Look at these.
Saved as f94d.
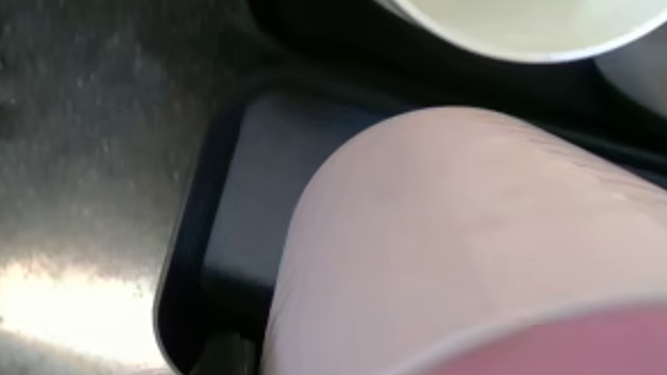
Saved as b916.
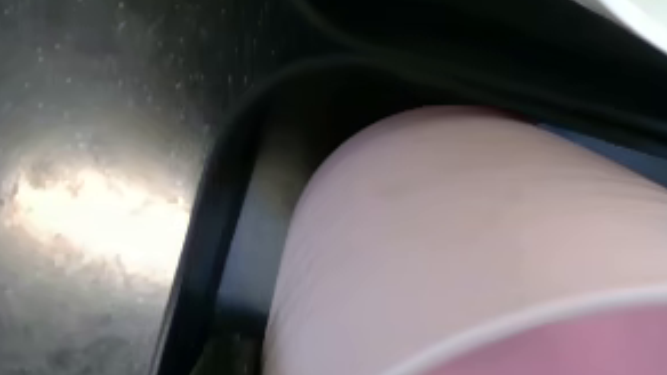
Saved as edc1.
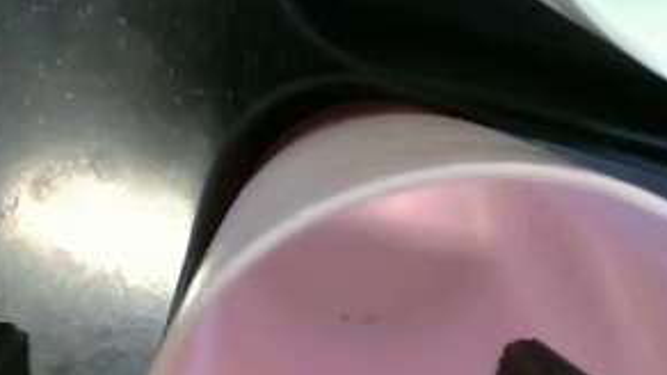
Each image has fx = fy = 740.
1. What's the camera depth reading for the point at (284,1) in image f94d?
Around 210 millimetres
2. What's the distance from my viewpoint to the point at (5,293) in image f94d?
Around 213 millimetres
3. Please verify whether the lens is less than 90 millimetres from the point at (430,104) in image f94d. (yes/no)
No
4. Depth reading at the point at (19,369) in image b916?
Around 167 millimetres
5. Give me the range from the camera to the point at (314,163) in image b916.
Around 159 millimetres
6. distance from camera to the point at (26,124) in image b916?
Around 151 millimetres
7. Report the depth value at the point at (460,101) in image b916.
Around 157 millimetres
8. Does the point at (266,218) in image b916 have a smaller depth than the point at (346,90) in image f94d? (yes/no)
Yes
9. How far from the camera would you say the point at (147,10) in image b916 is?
Around 147 millimetres
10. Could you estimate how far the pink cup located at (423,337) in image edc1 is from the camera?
Around 166 millimetres
